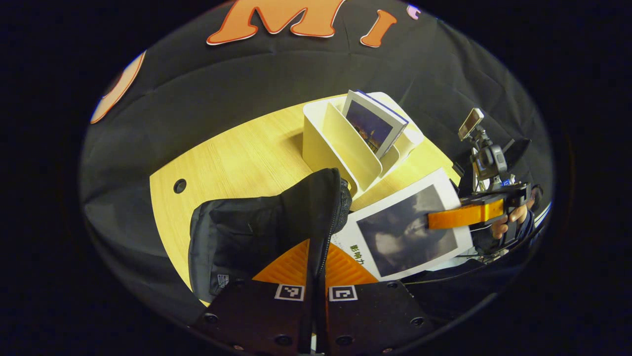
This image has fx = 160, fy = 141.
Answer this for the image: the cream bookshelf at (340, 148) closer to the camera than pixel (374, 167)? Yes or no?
no
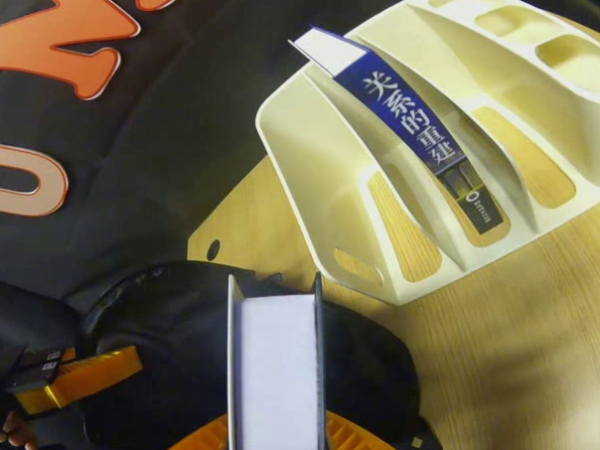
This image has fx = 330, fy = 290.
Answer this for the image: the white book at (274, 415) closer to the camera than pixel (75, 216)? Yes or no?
yes
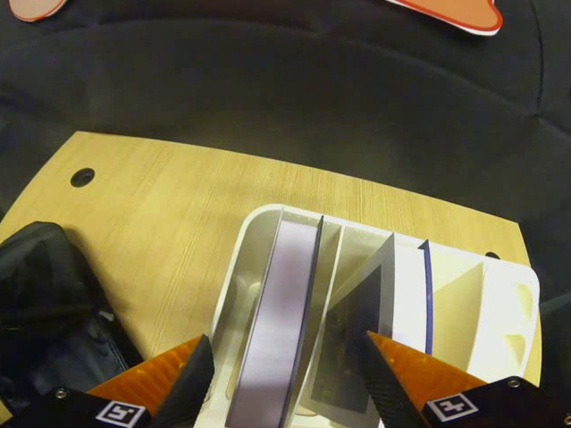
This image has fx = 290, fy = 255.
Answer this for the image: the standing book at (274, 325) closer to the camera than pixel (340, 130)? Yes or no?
yes
